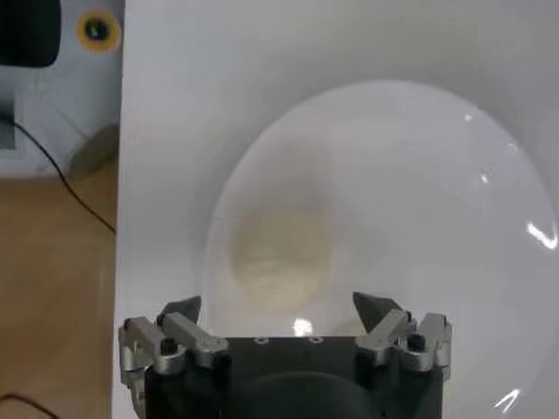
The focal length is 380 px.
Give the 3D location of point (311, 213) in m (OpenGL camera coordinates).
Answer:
(0.026, -0.003, -0.314)

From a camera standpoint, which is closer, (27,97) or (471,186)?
(471,186)

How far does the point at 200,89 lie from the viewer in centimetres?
30.8

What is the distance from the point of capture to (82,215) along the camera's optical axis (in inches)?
39.74

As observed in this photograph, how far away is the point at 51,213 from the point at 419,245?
1.000m

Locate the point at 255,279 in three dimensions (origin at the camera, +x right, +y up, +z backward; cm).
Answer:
(-1.9, -5.5, -29.5)

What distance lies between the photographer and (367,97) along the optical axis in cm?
30.3

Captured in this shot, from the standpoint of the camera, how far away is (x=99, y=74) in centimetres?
77.9

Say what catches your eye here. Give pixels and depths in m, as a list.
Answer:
- bun (280,256): 0.303 m

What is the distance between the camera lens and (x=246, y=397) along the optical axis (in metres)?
0.126

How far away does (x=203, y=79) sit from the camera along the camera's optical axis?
0.309 meters

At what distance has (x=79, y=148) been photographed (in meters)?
0.815

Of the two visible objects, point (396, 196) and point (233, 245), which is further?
point (396, 196)

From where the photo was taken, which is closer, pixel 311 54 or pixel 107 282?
pixel 311 54

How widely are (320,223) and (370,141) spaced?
0.081 m

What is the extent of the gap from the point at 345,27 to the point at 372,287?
0.227 meters

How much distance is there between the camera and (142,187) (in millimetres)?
297

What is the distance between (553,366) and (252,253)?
0.315 meters
